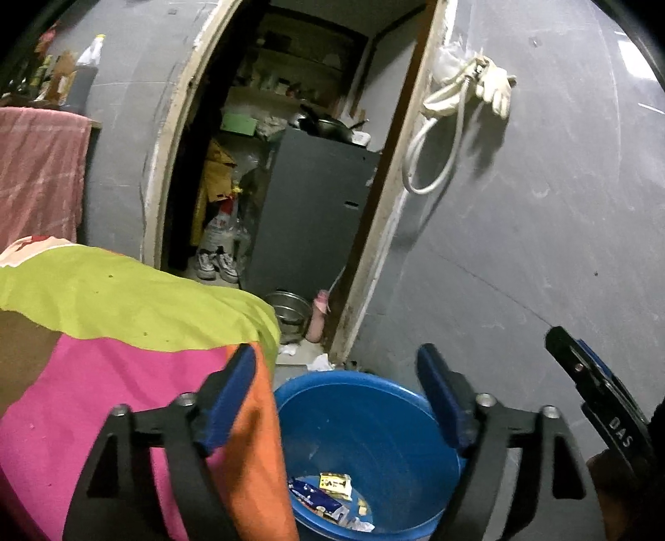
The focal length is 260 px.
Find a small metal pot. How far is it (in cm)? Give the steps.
Position in the image: (291, 308)
Opposite edges: (282, 290), (301, 339)
Size in pixels = sqrt((301 - 282)**2 + (339 - 290)**2) = 53 px
Real size ~ 22.8 cm
Distance = focal length * real size / size in pixels = 260 * 22.8 / 53 = 111.8 cm
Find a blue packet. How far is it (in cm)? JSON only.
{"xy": [308, 495], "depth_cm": 32.5}
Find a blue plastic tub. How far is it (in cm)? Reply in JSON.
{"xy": [358, 425], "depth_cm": 37.9}
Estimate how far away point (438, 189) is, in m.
0.763
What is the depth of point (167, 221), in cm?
65.0
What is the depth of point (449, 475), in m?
0.249
